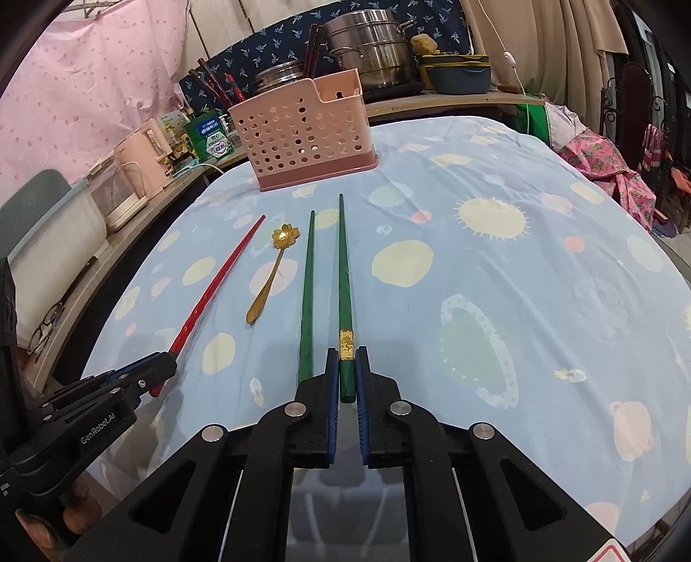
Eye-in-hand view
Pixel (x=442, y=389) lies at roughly 120 millimeters from the camera.
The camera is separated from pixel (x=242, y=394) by 147 millimeters.
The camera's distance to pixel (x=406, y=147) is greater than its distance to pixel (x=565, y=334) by 249 millimeters.
